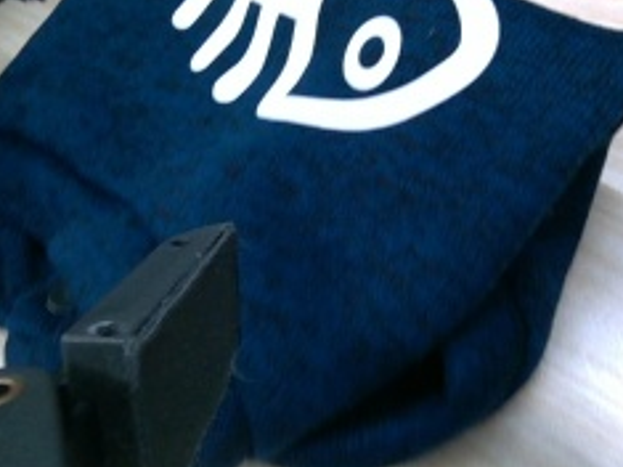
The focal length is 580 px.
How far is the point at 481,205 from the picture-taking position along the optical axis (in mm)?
127

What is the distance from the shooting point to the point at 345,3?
16.3cm

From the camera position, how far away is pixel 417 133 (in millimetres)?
141

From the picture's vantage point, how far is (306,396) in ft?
0.414

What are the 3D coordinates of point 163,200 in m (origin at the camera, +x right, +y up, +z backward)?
(-0.042, 0.010, -0.174)

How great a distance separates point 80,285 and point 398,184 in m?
0.088

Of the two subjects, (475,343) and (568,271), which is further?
(568,271)

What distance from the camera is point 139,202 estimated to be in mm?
181

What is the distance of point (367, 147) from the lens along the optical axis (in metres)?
0.149

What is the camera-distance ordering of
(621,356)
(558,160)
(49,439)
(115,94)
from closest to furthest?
(49,439)
(558,160)
(621,356)
(115,94)

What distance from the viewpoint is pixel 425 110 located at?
0.463 ft

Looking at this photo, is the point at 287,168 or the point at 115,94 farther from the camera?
the point at 115,94

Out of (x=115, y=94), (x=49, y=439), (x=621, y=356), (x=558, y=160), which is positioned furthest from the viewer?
(x=115, y=94)

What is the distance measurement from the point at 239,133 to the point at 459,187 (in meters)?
0.074

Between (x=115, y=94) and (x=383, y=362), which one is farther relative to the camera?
(x=115, y=94)

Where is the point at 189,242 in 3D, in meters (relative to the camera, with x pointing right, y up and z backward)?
(-0.018, -0.001, -0.090)

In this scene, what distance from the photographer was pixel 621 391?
0.466 feet

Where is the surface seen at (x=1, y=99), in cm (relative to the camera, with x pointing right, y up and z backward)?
(-10.5, 4.6, -21.1)

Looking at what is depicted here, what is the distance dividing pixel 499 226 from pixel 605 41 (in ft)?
0.174

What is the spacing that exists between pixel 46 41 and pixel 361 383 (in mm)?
173

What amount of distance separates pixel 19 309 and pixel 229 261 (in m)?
0.110

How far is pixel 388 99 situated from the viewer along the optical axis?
149 millimetres

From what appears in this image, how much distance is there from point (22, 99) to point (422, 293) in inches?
6.13
